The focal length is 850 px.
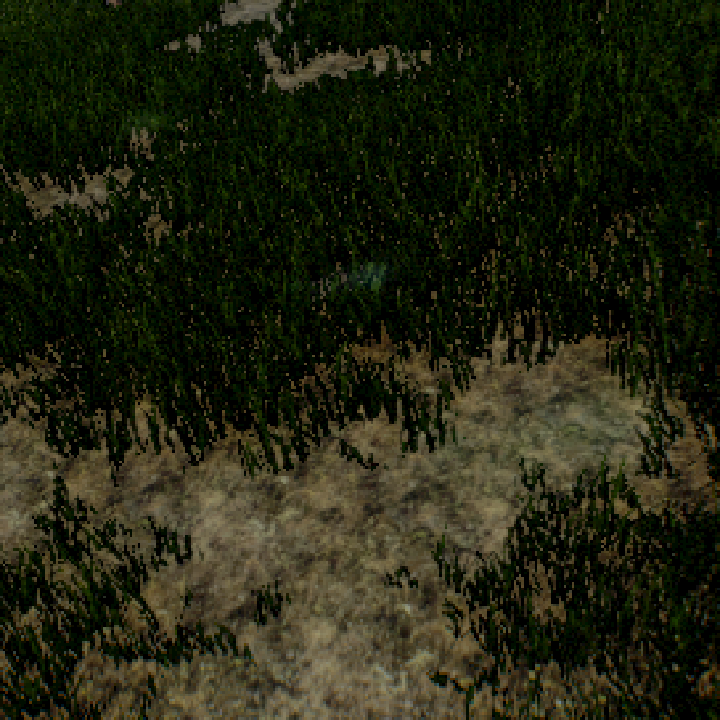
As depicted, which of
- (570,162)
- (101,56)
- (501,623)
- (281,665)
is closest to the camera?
(501,623)

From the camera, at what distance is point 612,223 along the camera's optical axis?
6.13m

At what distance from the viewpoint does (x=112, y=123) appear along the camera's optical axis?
908cm

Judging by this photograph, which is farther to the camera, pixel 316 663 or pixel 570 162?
pixel 570 162

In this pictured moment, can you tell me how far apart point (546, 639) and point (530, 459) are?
98 centimetres

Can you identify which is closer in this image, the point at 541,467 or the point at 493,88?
the point at 541,467

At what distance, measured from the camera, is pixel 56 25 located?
1430cm

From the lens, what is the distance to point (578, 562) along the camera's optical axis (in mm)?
3957

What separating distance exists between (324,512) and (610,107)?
4.44 meters

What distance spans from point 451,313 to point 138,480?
207 cm

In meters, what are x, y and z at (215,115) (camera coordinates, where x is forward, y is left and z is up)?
(8.67, 1.54, 2.63)

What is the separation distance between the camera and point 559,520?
4151 millimetres

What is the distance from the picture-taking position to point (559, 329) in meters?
4.94

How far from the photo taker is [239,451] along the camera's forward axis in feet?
14.9

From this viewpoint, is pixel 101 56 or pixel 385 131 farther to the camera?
pixel 101 56

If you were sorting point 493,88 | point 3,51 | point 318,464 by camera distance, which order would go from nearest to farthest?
point 318,464, point 493,88, point 3,51

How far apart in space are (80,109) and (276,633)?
7453 mm

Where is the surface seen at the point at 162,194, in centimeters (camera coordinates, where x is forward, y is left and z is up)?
(728, 176, 148)

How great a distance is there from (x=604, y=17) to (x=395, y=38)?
7.42ft

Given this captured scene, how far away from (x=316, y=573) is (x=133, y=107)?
6950 millimetres

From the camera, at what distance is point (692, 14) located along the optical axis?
25.6 feet

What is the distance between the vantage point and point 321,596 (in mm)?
4046

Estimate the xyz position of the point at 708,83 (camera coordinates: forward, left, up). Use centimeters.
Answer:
(664, -265, 216)
